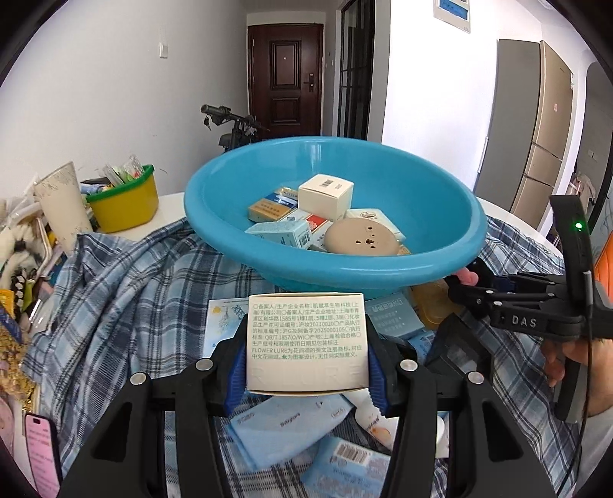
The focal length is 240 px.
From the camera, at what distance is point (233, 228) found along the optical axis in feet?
0.536

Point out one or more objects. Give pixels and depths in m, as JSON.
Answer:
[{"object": "round turquoise plastic basin", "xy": [441, 215], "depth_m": 0.277}, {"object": "dark brown door", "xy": [286, 77], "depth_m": 2.989}]

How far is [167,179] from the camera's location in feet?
3.440

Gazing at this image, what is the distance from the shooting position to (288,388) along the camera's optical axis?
0.085m

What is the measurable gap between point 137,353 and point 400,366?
213 millimetres

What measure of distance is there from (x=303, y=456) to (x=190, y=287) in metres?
0.198

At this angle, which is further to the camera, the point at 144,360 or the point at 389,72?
the point at 389,72

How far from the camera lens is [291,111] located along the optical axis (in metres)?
3.412

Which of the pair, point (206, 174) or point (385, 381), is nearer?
point (385, 381)

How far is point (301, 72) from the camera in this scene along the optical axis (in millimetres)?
2954

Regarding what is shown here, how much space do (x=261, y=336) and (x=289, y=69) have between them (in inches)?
164.92

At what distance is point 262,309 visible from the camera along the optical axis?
98mm

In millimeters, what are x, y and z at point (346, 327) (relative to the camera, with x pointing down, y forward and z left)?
(29, 95, -17)

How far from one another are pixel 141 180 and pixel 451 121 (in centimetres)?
182.4

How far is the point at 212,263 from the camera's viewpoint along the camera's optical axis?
264 mm

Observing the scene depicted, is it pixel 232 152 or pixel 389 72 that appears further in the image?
pixel 389 72

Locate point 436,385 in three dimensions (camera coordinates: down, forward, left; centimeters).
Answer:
(4.4, 6.4, -4.5)

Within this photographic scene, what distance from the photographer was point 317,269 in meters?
0.134
